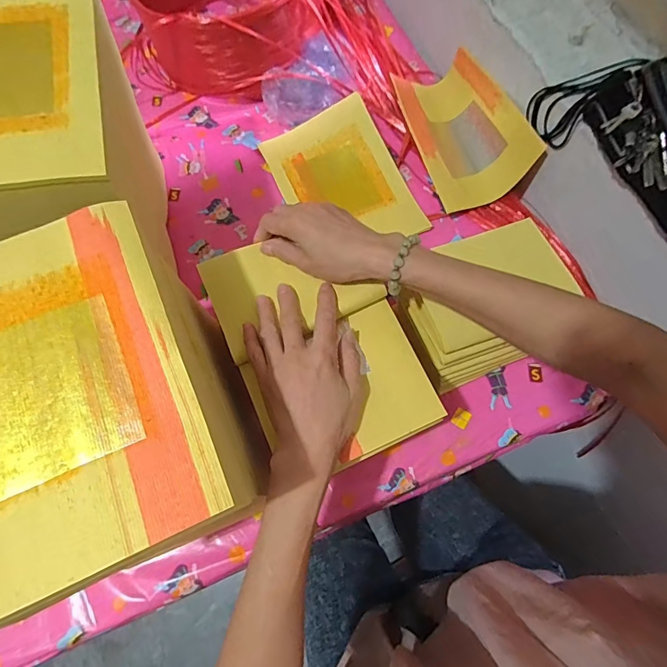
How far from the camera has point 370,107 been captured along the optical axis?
62.4 centimetres

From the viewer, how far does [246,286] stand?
419 millimetres

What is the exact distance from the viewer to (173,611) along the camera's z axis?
106.1cm

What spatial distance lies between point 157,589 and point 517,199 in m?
0.621

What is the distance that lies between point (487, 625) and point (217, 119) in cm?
69.9

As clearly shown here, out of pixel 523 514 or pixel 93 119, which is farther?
pixel 523 514

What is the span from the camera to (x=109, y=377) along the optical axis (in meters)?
0.266

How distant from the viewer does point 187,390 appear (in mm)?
263

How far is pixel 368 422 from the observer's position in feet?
1.260

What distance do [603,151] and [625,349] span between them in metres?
0.264

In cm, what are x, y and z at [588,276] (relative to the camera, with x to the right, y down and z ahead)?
(32.2, -7.2, 53.4)

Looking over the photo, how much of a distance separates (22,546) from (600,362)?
1.286 feet

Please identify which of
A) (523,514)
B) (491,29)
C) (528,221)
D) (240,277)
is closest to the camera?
(240,277)

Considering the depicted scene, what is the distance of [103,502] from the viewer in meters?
0.236

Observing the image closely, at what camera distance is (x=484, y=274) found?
35.9 cm

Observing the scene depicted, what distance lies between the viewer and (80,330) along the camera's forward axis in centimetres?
27.6

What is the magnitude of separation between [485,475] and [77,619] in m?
0.886

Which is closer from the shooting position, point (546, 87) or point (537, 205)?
point (546, 87)

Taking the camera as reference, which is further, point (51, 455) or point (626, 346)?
point (626, 346)

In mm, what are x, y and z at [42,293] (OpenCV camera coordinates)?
(-196, -27, 285)

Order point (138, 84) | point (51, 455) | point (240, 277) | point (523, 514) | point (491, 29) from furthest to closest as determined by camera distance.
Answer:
point (523, 514) > point (138, 84) > point (491, 29) > point (240, 277) > point (51, 455)

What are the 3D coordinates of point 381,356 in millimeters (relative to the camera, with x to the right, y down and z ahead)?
(46, 22, 400)

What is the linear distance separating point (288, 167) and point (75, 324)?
0.417 m
